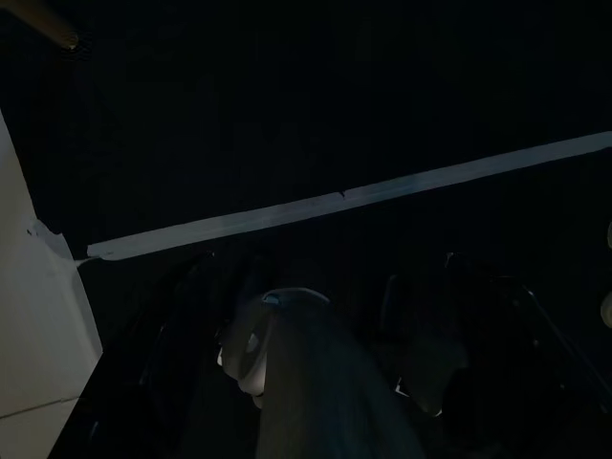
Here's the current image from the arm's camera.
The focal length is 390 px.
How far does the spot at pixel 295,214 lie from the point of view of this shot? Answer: The depth is 69.0 centimetres.
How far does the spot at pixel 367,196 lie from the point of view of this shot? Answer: The depth is 70.1 centimetres.
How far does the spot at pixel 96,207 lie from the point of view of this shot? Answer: The depth is 64.8 centimetres.
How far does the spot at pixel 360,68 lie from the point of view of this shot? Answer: The depth is 66.8 centimetres.
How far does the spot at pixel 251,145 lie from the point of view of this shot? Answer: The depth is 66.7 centimetres.
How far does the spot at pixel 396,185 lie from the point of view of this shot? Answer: The depth is 70.4 centimetres.
